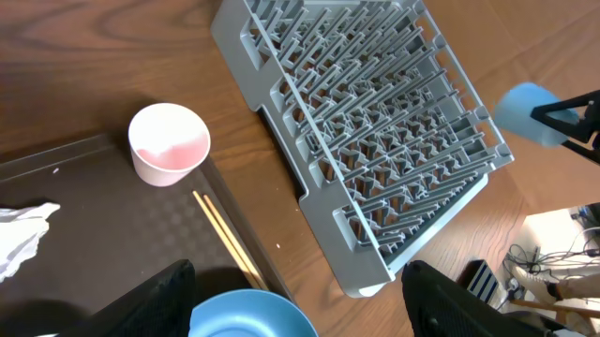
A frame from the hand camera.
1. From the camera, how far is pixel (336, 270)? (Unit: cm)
44.1 cm.
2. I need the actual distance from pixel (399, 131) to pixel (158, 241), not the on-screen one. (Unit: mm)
Approximately 477 mm.
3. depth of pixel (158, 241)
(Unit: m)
Pixel (158, 241) sits about 0.343 m away.
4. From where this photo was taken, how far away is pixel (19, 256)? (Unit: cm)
Its depth is about 26.7 cm.
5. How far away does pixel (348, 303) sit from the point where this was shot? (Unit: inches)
17.5 in.
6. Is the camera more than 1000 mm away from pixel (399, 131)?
no
